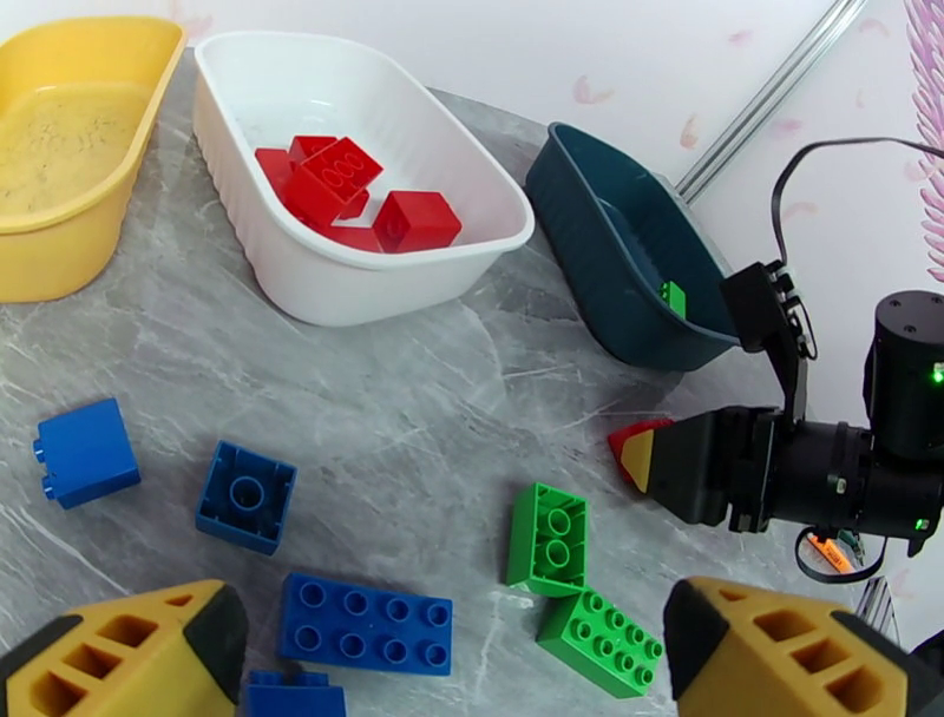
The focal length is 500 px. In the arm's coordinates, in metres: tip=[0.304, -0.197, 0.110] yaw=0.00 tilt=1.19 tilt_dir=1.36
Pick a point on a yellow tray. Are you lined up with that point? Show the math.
Yellow tray: at (71, 236)
Spot straight below the gripper: (353, 641)
Gap right in the image ≈ -0.149 m
Gap up in the image ≈ 0.117 m
Image right, in the arm's axes = (cos(yaw), sin(yaw)) = (cos(0.00), sin(0.00)) = (1.000, 0.000)
Image up, in the arm's axes = (-sin(yaw), cos(yaw)) = (0.000, 1.000)
Move = gap right × image right + gap up × image up = -0.149 × (1.000, 0.000) + 0.117 × (0.000, 1.000) = (-0.149, 0.117) m
Target = tip + move = (0.304, -0.197) + (-0.149, 0.117) = (0.155, -0.080) m
Length of the move = √((-0.149)² + 0.117²) = 0.189 m
Lined up (within 0.02 m)? 0.189 ≥ 0.02, so no
